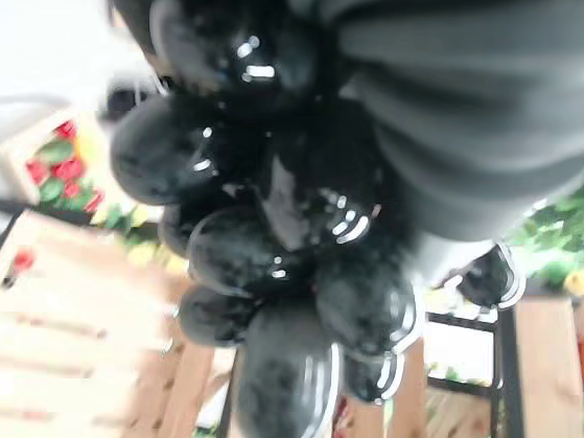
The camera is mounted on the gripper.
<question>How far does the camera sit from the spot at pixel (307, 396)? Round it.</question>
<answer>approx. 7 cm</answer>
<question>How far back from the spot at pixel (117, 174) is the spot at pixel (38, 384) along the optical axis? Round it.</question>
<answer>approx. 50 cm</answer>
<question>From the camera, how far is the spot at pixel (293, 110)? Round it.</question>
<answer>approx. 7 cm</answer>
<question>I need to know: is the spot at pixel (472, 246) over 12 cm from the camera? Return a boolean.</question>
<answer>false</answer>
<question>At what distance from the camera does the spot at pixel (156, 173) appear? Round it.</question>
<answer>approx. 7 cm</answer>
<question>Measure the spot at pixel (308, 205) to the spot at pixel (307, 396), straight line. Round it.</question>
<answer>approx. 4 cm</answer>
